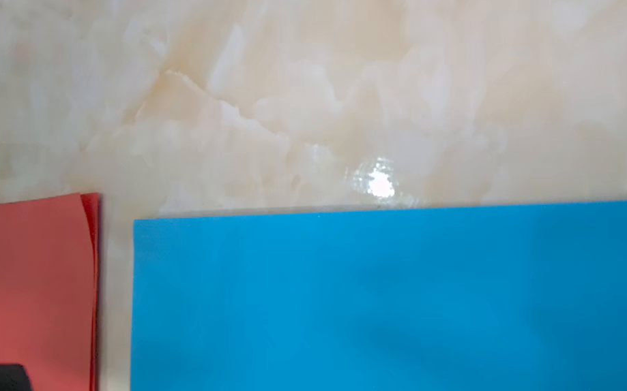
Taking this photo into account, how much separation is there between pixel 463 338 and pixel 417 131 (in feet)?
0.175

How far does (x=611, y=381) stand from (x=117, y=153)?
0.674 ft

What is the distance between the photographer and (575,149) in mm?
96

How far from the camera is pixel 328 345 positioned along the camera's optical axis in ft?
0.448

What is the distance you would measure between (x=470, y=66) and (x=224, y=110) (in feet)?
0.308

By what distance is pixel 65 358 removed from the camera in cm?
23.4

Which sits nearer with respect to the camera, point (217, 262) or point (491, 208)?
point (491, 208)

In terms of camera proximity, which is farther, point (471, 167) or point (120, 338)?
point (120, 338)

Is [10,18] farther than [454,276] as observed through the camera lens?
Yes

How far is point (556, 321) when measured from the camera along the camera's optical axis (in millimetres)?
94

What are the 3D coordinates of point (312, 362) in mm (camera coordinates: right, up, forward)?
(1, -47, 140)

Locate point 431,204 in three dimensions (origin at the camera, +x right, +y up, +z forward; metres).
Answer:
(0.032, -0.002, 0.120)

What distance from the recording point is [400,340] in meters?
0.121

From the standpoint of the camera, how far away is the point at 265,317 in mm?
154

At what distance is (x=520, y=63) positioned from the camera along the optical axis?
0.107 m

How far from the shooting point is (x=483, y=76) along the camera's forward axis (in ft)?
0.370

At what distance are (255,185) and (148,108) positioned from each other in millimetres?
71

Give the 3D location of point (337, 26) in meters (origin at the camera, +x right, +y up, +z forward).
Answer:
(0.009, 0.049, 0.146)

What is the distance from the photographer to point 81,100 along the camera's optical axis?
9.61 inches

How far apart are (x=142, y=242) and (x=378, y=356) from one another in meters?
0.116

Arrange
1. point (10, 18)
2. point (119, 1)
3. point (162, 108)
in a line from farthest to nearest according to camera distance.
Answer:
point (10, 18) > point (119, 1) > point (162, 108)

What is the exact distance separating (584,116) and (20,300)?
276 mm

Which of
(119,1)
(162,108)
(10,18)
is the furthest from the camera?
(10,18)
